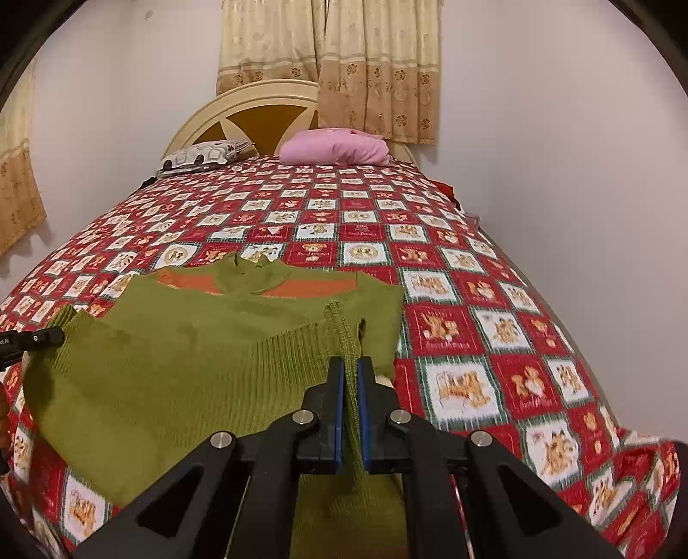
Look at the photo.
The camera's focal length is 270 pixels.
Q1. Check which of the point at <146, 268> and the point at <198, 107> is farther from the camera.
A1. The point at <198, 107> is the more distant one.

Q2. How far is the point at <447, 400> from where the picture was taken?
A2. Maybe 0.23 meters.

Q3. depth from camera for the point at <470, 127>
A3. That's 1.46 meters.

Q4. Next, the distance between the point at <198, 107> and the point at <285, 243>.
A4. 1.76 meters or so.

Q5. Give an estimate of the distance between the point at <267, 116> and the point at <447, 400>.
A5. Roughly 1.84 meters in a straight line.

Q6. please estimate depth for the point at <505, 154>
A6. Looks like 1.42 meters.

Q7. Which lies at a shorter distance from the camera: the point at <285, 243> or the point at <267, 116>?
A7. Should be the point at <285, 243>.

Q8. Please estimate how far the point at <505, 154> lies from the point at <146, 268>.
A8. It comes to 2.06 meters.

